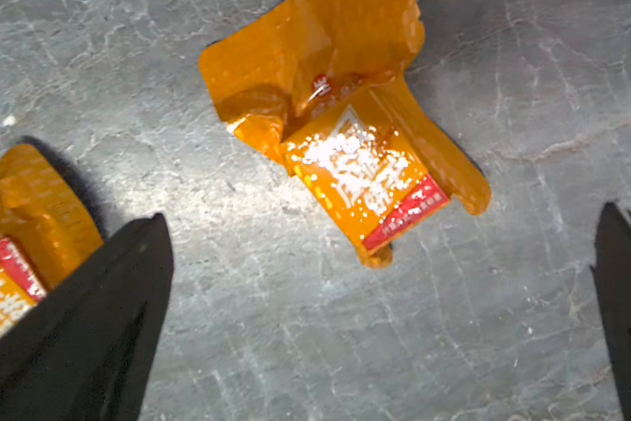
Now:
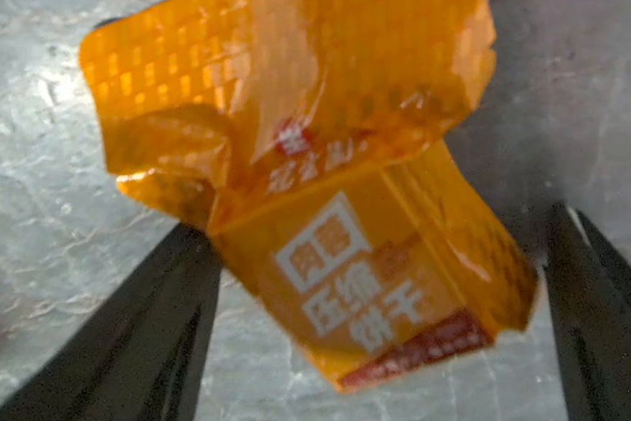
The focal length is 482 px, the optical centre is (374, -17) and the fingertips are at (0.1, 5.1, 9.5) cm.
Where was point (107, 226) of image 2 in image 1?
[201, 173]
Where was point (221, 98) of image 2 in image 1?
[279, 77]
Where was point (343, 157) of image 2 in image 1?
[350, 91]
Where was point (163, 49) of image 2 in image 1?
[245, 53]
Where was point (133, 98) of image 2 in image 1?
[229, 84]
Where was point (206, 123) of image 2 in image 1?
[272, 92]
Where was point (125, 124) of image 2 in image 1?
[227, 98]
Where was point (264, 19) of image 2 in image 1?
[299, 25]
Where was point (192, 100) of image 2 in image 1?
[263, 81]
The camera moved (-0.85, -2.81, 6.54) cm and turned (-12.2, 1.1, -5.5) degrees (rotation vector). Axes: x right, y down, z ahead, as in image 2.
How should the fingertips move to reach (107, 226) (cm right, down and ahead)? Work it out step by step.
In image 1: (201, 173)
Lens distortion: small
With the camera's turn undone = (201, 173) rotated by (12.2, -1.1, 5.5) degrees = (188, 46)
Disparity in y = 46 - 226 = -180 px
Pixels from centre = 46 - (-17) = 63 px
Depth = (focal length * move down - pixels from centre * move ahead) / disparity = (482 * (-2.81) - 63 * 6.54) / (-180) = (-1354.42 - 412.02) / (-180) = -1766.44 / (-180) = 9.8 cm
Right of the camera: about -5.4 cm
Down from the camera: about 4.6 cm
Offset = (right, down, depth) - fingertips = (-5.4, 4.6, 9.8) - (0.1, 5.1, 9.5) = (-5.5, -0.5, 0.3) cm
If I closed now, would that point be between the fingertips? no
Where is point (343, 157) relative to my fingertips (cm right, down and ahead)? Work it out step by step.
In image 1: (350, 91)
Lens distortion: small
With the camera's turn undone = (350, 91) rotated by (12.2, -1.1, 5.5) degrees = (336, -16)
Disparity in y = -16 - 157 = -173 px
Pixels from centre = -16 - (-17) = 1 px
Depth = (focal length * move down - pixels from centre * move ahead) / disparity = (482 * (-2.81) - 1 * 6.54) / (-173) = (-1354.42 - 6.54) / (-173) = -1360.96 / (-173) = 7.9 cm
Right of the camera = (x - centre x) * depth / focal length = (343 - 374) * 7.9 / 482 = -0.5 cm
Down from the camera = (y - centre y) * depth / focal length = (157 - (-17)) * 7.9 / 482 = 2.9 cm
Offset = (right, down, depth) - fingertips = (-0.5, 2.9, 7.9) - (0.1, 5.1, 9.5) = (-0.6, -2.2, -1.6) cm
If I closed now, would that point be between the fingertips? no
